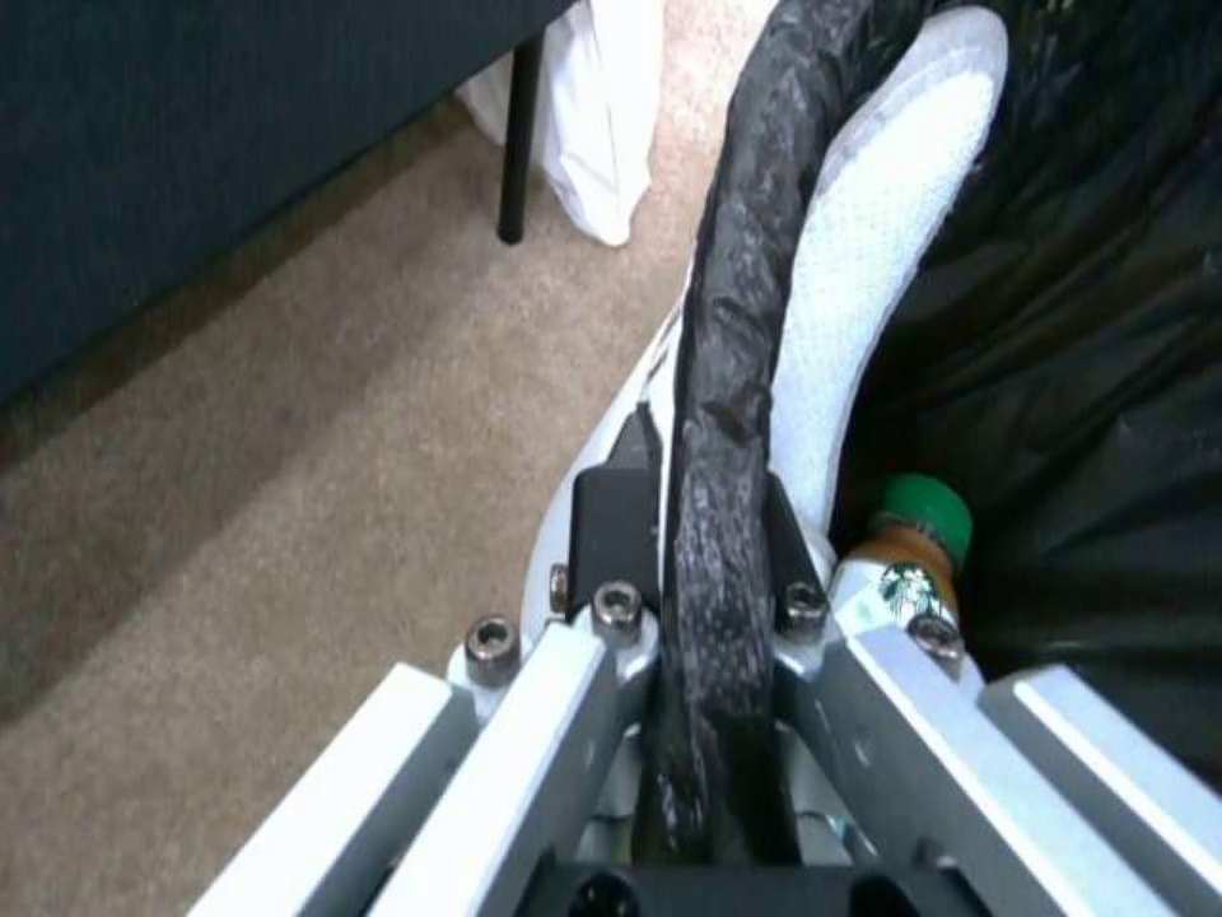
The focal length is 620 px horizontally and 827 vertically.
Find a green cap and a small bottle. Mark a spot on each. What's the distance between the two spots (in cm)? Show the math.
Green cap: pixel (918, 501), depth ≈ 26.1 cm
Small bottle: pixel (892, 564), depth ≈ 24.4 cm
Gap in the image plane ≈ 2.6 cm
Depth gap = 26.1 - 24.4 = 1.7 cm
Straight-line distance = √(gap in the image plane² + depth gap²) = √(2.6² + 1.7²) = 3.1 cm
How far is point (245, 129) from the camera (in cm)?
28.9
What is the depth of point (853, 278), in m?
0.145
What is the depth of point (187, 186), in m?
0.278
